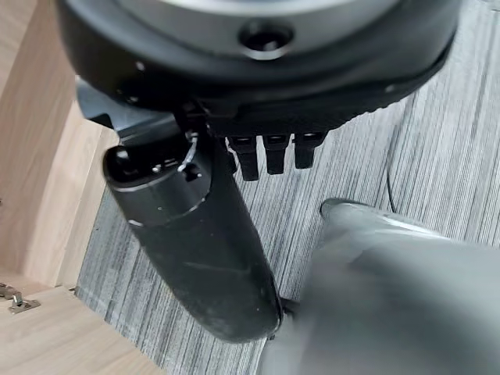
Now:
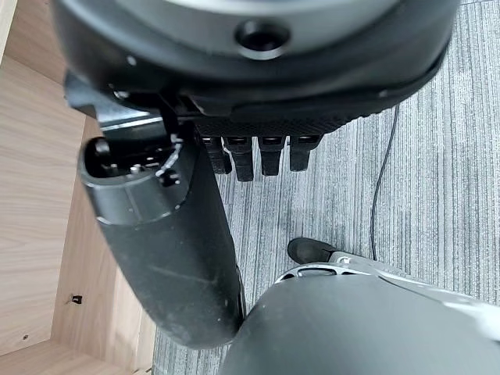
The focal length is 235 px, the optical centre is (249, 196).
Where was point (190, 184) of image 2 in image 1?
on the gripper
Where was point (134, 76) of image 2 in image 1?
on the gripper
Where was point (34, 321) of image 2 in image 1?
out of view
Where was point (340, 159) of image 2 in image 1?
hidden
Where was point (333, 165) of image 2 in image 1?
hidden
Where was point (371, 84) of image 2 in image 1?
on the gripper
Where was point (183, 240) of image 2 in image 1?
on the gripper
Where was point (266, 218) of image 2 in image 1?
hidden
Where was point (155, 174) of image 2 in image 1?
moved
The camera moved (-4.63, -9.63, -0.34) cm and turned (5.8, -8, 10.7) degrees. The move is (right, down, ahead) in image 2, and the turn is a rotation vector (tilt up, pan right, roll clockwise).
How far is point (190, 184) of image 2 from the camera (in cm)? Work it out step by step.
In image 1: it moves with the camera, so can't triangulate
Estimated depth ≈ 5.6 cm
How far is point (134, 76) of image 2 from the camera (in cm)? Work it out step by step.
In image 1: it moves with the camera, so can't triangulate
Estimated depth ≈ 4.5 cm
